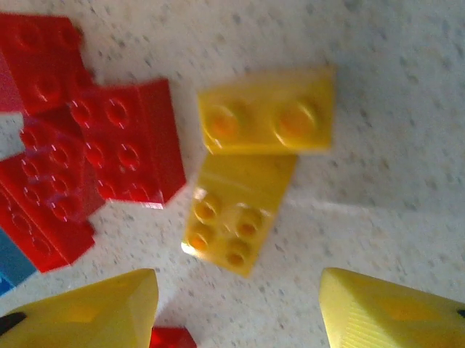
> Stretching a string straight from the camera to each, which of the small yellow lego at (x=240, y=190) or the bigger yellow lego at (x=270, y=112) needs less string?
the bigger yellow lego
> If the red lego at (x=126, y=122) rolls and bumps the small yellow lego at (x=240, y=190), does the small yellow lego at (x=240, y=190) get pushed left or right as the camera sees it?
right
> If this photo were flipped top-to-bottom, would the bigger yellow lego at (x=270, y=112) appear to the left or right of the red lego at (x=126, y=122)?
right
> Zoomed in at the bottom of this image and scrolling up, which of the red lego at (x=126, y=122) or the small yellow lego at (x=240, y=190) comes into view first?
the small yellow lego
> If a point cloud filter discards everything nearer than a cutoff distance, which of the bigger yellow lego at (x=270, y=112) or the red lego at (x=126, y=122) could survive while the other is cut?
the red lego
